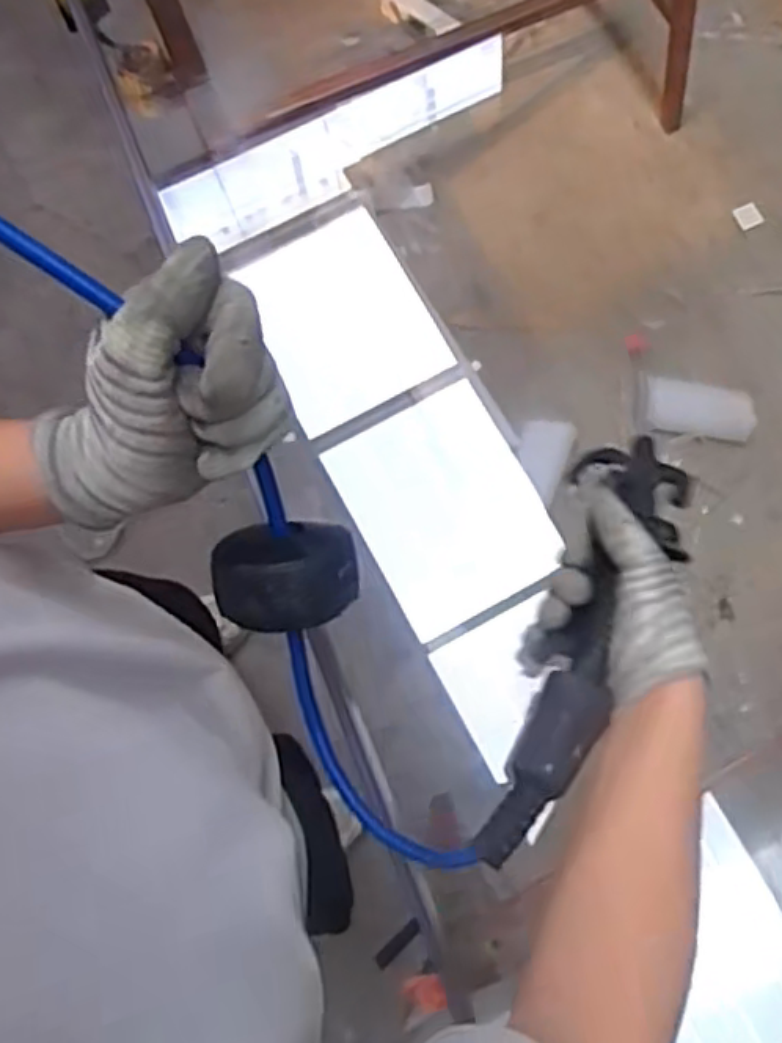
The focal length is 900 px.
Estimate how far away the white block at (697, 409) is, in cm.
157.6
